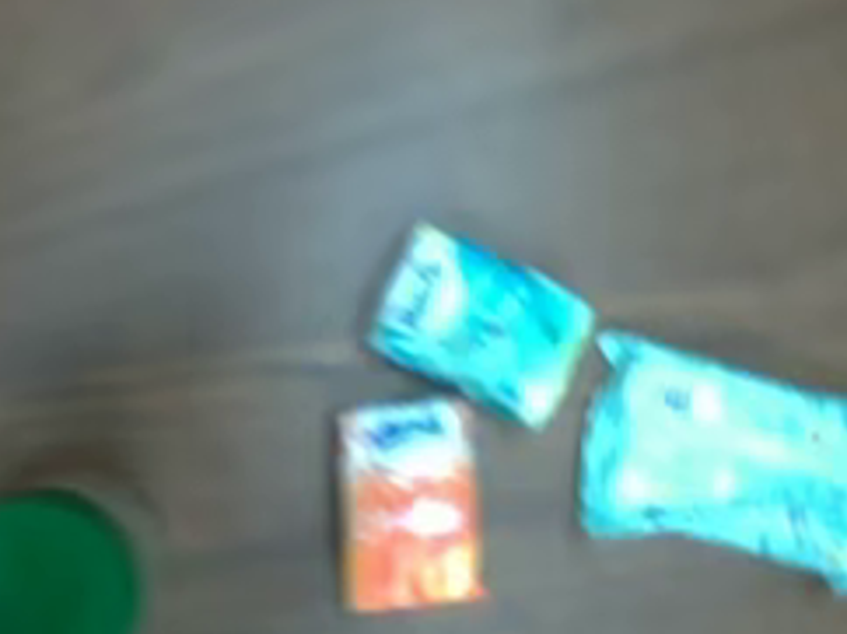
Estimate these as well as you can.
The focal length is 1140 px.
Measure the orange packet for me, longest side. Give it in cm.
7.4 centimetres
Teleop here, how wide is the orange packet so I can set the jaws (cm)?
4.8 centimetres
